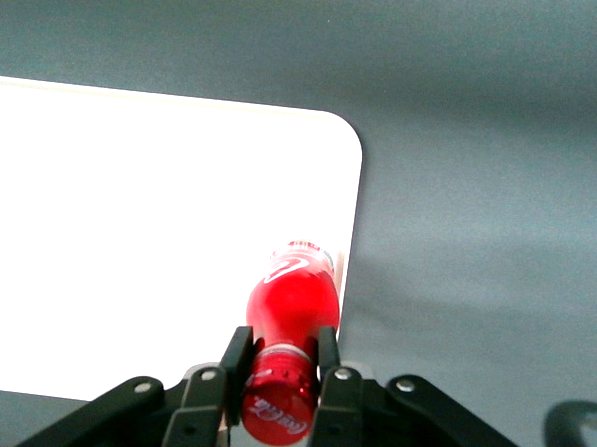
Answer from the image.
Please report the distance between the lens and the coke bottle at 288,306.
16.1 cm
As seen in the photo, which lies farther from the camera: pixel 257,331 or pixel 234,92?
pixel 234,92
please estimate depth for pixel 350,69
28.3 cm
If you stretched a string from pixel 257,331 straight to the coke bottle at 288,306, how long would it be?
1.8 cm
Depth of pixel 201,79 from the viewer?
28.6 cm
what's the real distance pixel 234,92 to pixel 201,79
2.9 cm
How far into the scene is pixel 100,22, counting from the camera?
28.3 cm
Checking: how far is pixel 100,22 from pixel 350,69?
20.2 cm
